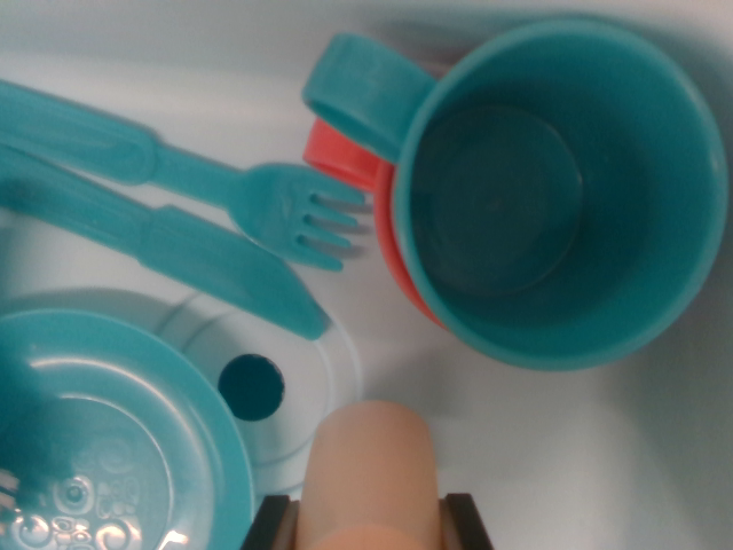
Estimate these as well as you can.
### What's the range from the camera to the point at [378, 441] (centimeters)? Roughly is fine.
15 cm

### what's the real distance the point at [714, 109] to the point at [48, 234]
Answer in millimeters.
159 mm

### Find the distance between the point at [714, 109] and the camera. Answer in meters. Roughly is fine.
0.13 m

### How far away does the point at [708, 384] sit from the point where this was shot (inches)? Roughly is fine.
6 in

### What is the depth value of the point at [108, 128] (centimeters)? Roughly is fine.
18 cm

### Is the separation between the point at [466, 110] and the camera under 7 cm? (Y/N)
N

